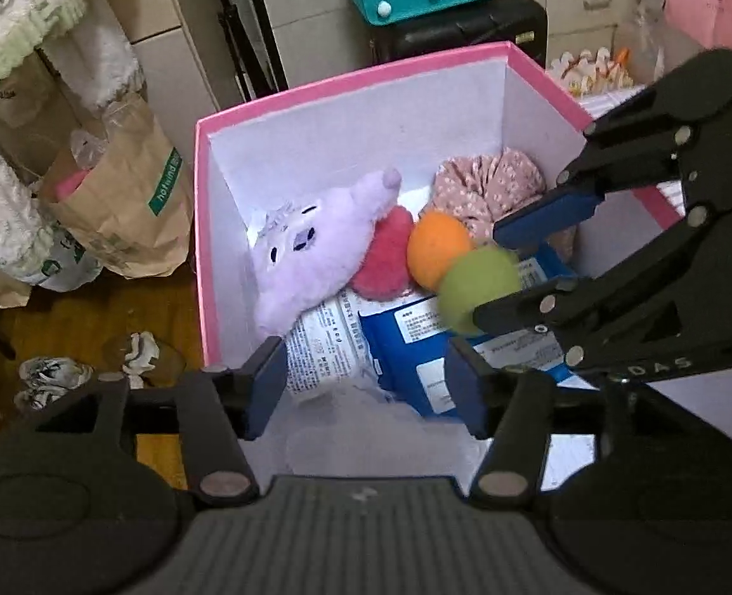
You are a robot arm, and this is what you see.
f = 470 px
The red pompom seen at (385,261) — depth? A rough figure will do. ~274 millimeters.
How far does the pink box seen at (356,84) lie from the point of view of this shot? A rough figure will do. ~262 millimeters.
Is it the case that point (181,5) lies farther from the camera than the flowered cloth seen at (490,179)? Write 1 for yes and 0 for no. 1
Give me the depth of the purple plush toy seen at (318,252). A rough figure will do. ~242 millimeters.
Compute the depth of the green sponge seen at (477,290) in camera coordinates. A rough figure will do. ~216 millimeters.
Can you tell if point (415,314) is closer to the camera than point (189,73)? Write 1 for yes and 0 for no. 1
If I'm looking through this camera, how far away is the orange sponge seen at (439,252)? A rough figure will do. ~262 millimeters.
